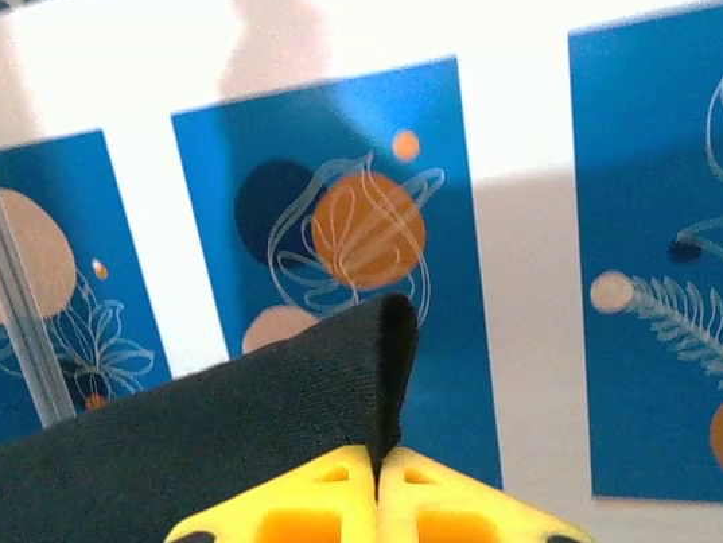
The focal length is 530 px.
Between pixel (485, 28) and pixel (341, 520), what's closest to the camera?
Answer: pixel (341, 520)
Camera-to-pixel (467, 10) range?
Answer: about 612mm
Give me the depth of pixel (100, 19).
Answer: about 760mm
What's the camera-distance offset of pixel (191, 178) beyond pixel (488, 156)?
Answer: about 137mm
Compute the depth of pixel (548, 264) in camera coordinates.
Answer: about 664mm
